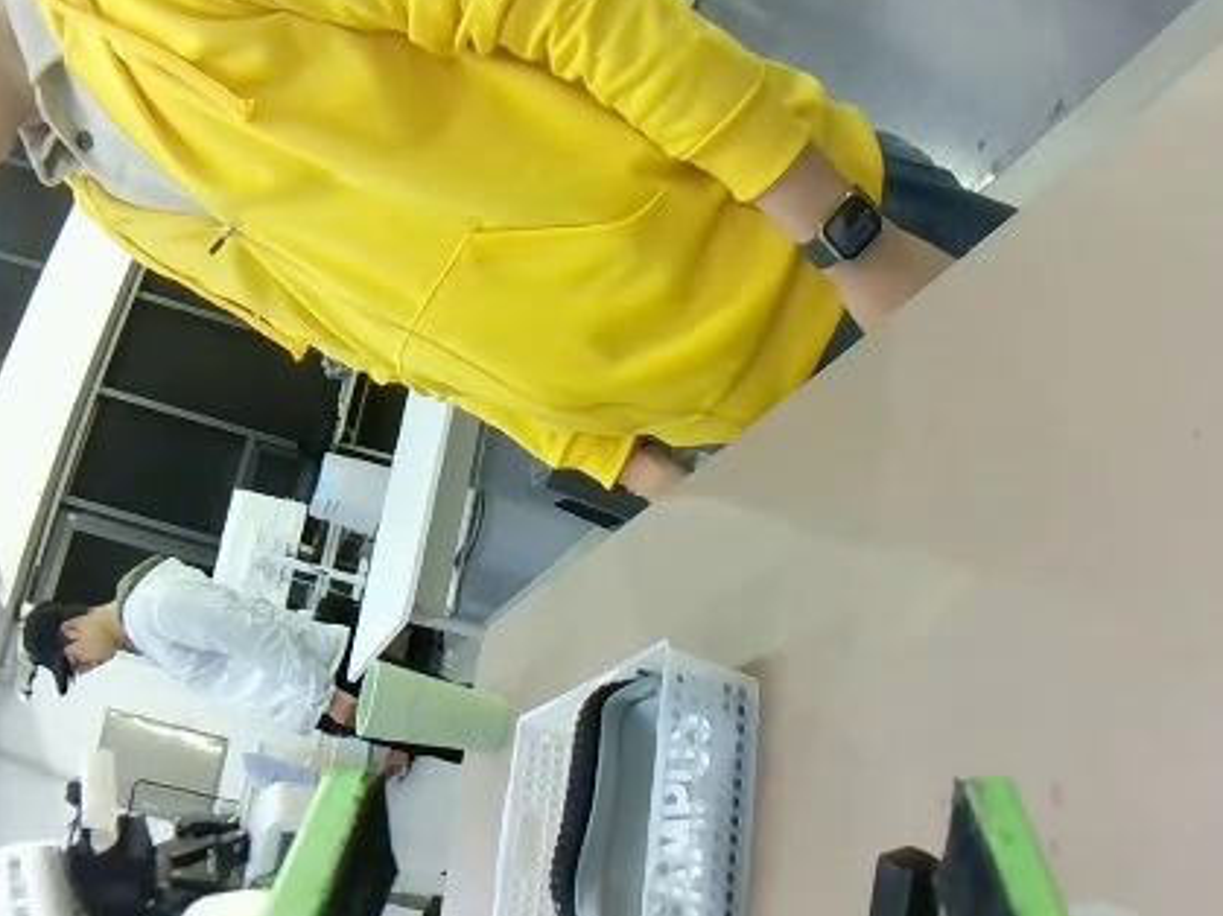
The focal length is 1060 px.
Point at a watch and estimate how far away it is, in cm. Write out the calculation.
Pixel: (856, 223)
Edges: (820, 268), (874, 203)
Size in the image = √((874 − 820)² + (268 − 203)²) = 85 px
True size ≈ 5.8 cm
Distance = focal length × true size / size in the image = 1060 × 5.8 / 85 = 72.3 cm
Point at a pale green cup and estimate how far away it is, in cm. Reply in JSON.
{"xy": [415, 710], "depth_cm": 111.9}
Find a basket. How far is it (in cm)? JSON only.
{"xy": [701, 806], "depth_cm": 61.8}
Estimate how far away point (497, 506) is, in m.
4.162
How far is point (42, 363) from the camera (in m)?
4.703
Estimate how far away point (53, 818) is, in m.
4.439
